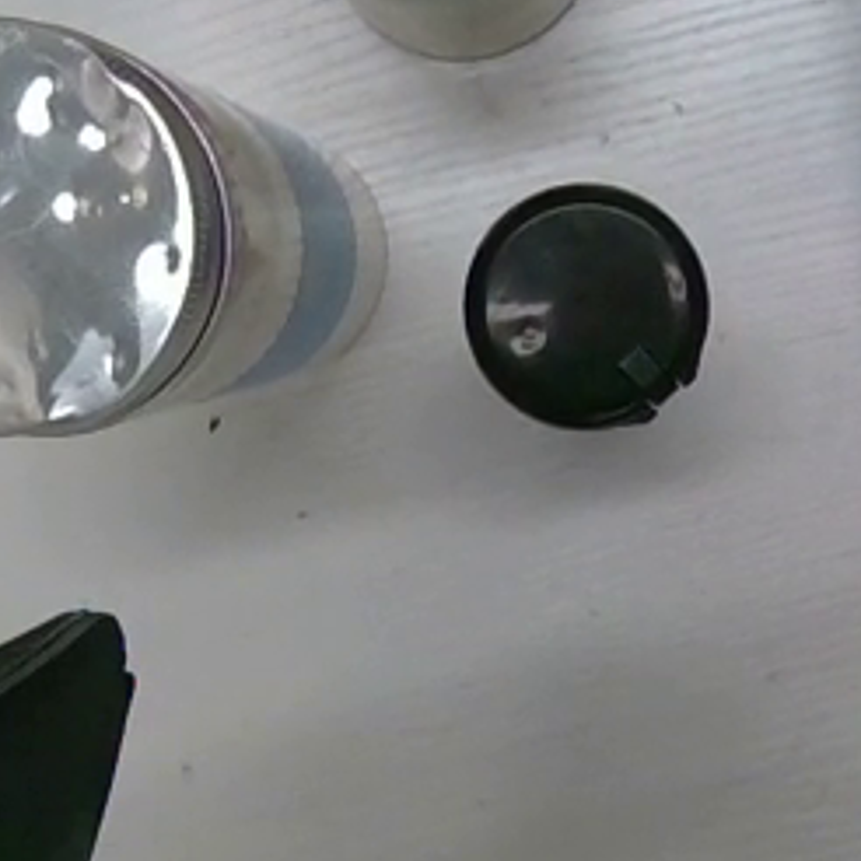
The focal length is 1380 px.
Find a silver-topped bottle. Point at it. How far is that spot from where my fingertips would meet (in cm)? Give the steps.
Where the fingertips would meet: at (498, 651), depth: about 14.9 cm
Silver-topped bottle: at (57, 239), depth: about 18.5 cm
Forward = object depth - fingertip depth = 18.5 - 14.9 = 3.6 cm
Right of the fingertips: about -6.1 cm
Down from the fingertips: about -5.1 cm
Total distance = sqrt(forward^2 + right^2 + down^2) = sqrt(3.6^2 + (-6.1)^2 + (-5.1)^2) = 8.7 cm
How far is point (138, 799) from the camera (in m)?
0.357
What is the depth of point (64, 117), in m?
0.183
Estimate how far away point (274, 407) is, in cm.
34.0
